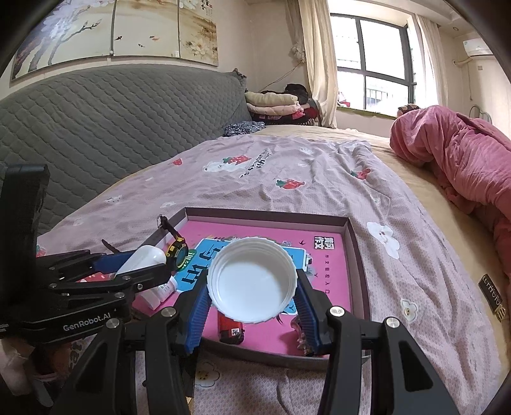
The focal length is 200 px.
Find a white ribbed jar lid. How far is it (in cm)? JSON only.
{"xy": [252, 283], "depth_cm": 11.0}
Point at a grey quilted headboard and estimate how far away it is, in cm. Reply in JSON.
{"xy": [111, 115], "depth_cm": 54.8}
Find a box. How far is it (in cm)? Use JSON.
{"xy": [354, 242], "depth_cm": 23.9}
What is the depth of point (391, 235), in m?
0.295
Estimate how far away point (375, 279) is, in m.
0.216
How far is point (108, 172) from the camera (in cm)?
58.6
